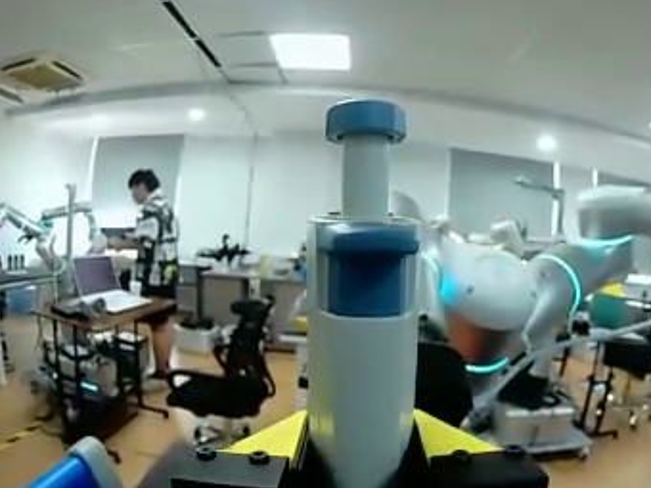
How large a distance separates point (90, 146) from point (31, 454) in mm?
5421

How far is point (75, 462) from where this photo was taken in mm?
192

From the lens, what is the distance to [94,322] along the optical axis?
5.295 feet

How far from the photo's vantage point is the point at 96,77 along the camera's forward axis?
3348mm

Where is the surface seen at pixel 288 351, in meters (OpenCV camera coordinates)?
(-0.395, 1.109, 4.112)

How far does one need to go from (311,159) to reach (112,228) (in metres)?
3.091

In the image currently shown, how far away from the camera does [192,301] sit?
4.773 meters

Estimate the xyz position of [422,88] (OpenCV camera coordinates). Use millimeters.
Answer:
(897, -1488, 3601)

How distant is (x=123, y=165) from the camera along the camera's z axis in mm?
5476

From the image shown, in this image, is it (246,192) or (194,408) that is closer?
(194,408)

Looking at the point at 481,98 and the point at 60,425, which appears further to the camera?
the point at 481,98

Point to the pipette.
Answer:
[359, 414]

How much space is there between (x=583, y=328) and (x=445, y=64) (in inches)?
89.55

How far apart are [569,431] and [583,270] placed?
2.074 m

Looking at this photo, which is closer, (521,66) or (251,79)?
(521,66)

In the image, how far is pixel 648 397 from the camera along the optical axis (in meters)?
2.570

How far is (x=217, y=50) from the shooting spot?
2.987 metres

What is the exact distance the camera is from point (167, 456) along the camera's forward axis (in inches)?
24.71
